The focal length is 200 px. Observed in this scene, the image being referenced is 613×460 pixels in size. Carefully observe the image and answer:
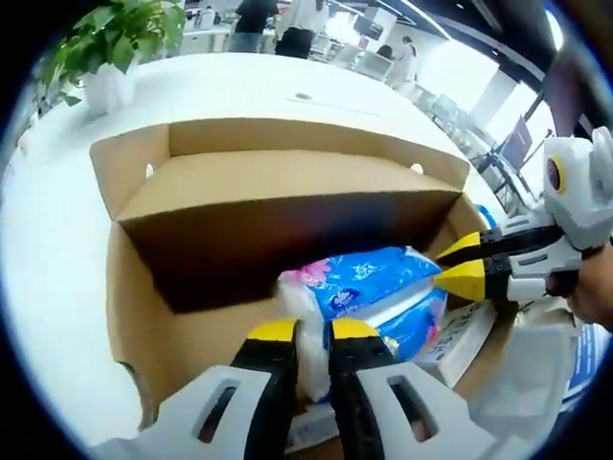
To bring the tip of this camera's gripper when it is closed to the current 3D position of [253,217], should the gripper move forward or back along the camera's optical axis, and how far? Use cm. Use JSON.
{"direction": "back", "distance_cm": 2.3}

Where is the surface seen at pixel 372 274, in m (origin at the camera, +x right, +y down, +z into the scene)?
(0.040, 0.032, 0.134)

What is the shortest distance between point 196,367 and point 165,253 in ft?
0.282

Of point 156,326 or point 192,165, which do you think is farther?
point 192,165

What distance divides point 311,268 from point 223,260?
0.191 feet

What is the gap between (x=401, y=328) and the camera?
0.373 feet

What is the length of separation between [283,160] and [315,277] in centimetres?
10.6

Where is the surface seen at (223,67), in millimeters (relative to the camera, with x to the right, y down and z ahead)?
(-280, -497, 429)

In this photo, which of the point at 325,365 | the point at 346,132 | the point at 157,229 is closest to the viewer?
the point at 157,229

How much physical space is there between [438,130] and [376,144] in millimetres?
656

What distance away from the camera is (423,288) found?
5.36 inches

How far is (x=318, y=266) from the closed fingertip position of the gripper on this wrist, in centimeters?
2.8

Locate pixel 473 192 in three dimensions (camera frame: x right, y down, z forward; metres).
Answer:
(0.457, -0.105, 0.441)

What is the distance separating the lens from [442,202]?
179mm

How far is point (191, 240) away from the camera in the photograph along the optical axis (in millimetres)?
93

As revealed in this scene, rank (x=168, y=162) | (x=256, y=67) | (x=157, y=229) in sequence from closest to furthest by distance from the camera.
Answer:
(x=157, y=229) → (x=168, y=162) → (x=256, y=67)

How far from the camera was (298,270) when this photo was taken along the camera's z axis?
0.134 meters

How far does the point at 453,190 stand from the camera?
0.173 meters

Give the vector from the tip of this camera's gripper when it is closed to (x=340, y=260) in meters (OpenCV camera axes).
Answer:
(0.021, -0.028, 0.018)

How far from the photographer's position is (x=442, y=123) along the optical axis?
3327mm

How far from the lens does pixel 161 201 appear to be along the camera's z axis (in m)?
0.081

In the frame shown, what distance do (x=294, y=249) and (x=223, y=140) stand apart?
15.3 cm

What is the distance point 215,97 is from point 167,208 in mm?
365

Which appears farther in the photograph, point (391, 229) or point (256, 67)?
point (256, 67)

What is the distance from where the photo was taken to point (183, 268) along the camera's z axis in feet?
0.350

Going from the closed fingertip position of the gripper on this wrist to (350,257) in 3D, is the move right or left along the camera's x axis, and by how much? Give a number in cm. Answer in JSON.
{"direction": "right", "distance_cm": 2.9}

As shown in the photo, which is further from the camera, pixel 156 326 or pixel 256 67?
pixel 256 67
